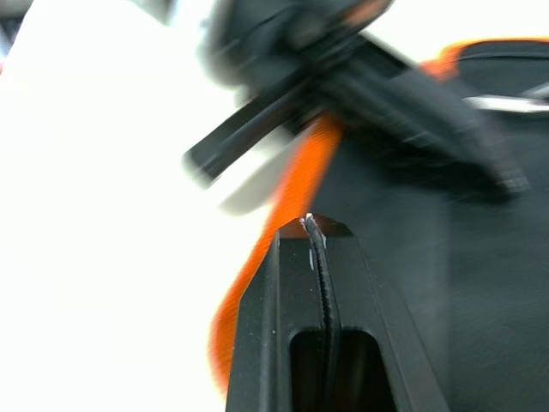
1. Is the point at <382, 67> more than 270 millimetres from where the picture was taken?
No
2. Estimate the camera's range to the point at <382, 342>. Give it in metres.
Its depth is about 0.055 metres.
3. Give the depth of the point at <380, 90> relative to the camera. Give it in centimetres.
Depth: 10.8 centimetres.
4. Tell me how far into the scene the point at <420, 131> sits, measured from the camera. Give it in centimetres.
It's roughly 10.4 centimetres from the lens.
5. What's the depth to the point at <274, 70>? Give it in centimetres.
Looks like 10.9 centimetres.
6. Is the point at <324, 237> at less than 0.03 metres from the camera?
No
